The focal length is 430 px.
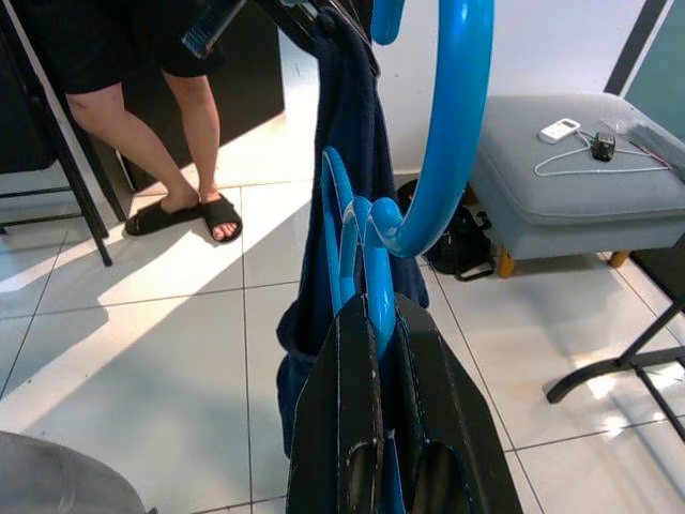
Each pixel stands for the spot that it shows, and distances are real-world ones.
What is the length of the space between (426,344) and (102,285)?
1.238 m

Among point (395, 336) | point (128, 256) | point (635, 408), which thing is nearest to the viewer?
point (395, 336)

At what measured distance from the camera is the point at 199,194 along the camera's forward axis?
1328mm

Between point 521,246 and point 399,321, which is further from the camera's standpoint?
point 521,246

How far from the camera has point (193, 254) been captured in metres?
1.213

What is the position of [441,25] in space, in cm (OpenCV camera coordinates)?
(1.5, -3.4, 6.5)

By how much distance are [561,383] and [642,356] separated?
6.89 inches

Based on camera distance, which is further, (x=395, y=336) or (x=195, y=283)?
(x=195, y=283)

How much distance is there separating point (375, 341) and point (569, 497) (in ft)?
3.189

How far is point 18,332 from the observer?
103.5 cm

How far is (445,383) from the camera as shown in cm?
7.2

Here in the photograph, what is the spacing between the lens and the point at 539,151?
105.4 centimetres

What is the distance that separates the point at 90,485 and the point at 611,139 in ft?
3.791

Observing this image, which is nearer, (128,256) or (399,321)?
(399,321)

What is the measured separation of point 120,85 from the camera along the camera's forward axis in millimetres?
1062

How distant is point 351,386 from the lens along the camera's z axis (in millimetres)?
70

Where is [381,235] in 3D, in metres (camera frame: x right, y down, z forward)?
(0.007, -0.003, 0.081)

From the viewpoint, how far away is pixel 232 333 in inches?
39.84

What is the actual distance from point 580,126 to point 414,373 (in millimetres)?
1229

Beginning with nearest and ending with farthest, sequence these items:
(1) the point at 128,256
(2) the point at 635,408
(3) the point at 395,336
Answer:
(3) the point at 395,336 < (2) the point at 635,408 < (1) the point at 128,256

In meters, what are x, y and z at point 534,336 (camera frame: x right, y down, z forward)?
(0.459, 0.206, 1.034)

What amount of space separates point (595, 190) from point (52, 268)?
54.68 inches

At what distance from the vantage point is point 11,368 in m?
0.973
